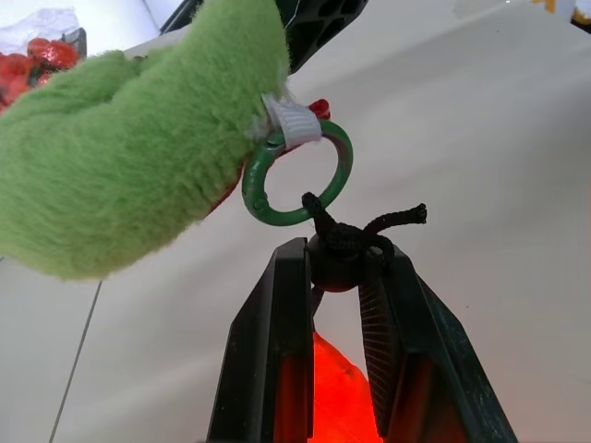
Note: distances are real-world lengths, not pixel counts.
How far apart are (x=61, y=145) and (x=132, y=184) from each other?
0.014m

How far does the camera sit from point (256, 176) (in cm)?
7.5

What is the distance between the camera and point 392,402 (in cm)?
6.7

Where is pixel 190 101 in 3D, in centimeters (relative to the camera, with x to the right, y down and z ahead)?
(-1.8, -2.1, 6.2)

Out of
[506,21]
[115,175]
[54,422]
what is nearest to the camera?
[115,175]

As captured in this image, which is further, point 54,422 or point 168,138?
point 54,422

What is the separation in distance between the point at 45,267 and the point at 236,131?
4.0cm

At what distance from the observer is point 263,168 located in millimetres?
75

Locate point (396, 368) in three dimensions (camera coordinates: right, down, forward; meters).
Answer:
(0.018, 0.026, 0.064)

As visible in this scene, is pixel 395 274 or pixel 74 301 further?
pixel 74 301

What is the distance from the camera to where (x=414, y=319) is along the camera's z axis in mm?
66

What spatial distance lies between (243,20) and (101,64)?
3.2cm

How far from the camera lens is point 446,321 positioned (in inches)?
2.63

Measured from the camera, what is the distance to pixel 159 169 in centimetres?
6.2

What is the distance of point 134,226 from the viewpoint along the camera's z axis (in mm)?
64

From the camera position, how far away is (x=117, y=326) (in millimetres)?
205

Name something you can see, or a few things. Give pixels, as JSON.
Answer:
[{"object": "small green plastic ring", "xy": [297, 178]}, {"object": "dark cord", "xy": [352, 242]}]

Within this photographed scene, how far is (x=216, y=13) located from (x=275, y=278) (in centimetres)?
5.1
